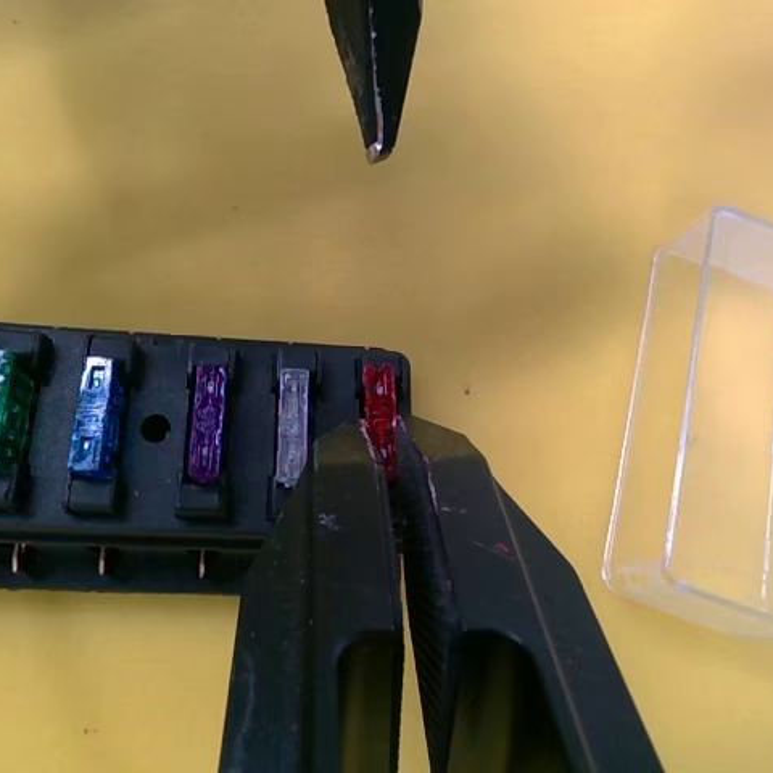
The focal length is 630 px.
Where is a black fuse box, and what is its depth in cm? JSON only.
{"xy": [33, 524], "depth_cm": 10.3}
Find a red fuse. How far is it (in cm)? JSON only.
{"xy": [377, 377], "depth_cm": 11.2}
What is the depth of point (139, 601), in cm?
12.2
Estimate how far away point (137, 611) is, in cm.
12.2
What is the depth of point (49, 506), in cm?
10.4
